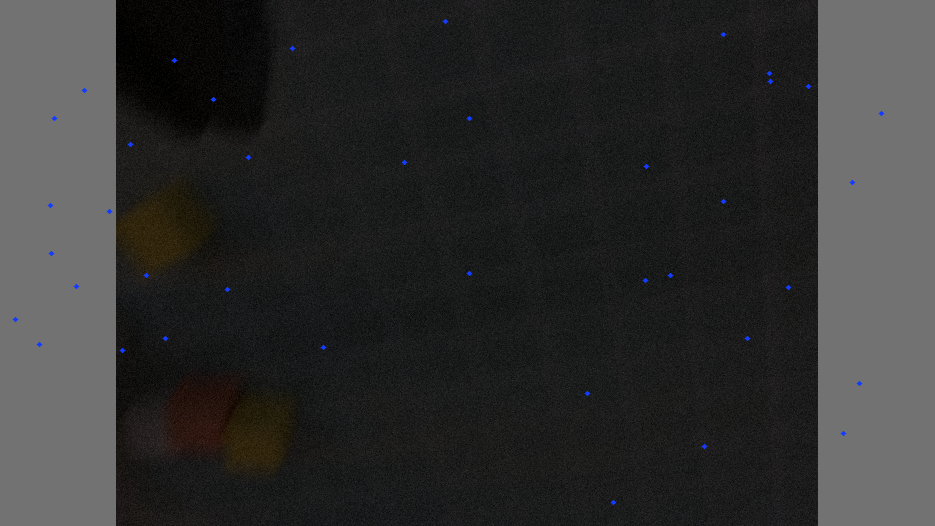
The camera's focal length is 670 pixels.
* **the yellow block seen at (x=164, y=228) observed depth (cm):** 38
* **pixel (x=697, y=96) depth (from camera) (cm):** 37
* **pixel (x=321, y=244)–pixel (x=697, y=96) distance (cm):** 24
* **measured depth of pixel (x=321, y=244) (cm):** 42
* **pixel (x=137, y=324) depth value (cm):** 45
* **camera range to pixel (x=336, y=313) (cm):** 44
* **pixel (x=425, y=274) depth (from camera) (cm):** 42
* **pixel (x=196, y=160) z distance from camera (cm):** 40
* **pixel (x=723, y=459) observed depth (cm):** 48
